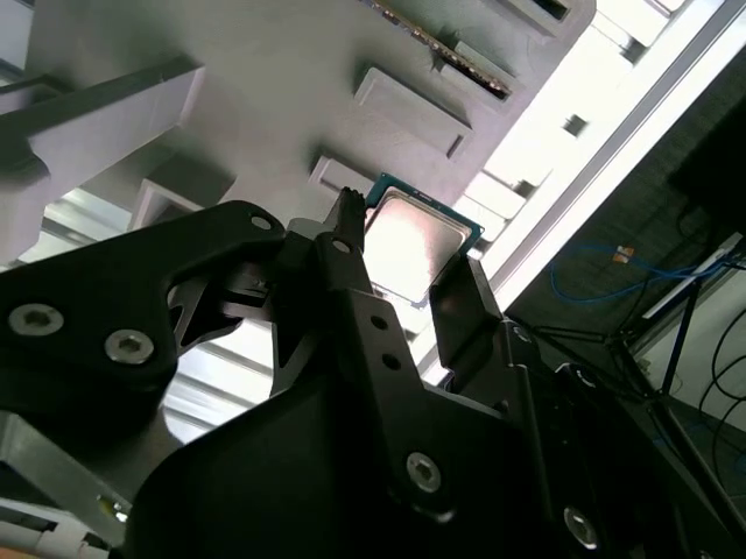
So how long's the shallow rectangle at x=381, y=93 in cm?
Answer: Around 5.7cm
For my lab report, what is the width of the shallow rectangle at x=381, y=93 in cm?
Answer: Around 1.7cm
